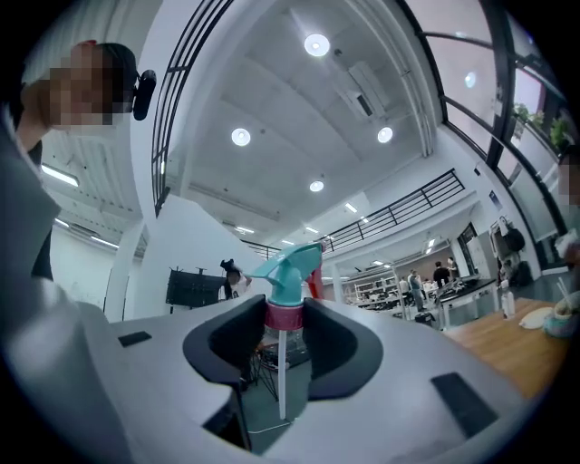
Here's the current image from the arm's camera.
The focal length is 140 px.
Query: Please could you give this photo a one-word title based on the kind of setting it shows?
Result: Indoors
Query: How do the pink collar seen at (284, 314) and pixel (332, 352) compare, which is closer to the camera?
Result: Pixel (332, 352)
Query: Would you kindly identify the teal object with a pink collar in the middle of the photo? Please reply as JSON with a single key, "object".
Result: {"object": "spray bottle trigger head"}
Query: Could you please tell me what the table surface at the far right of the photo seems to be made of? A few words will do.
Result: Light brown wood
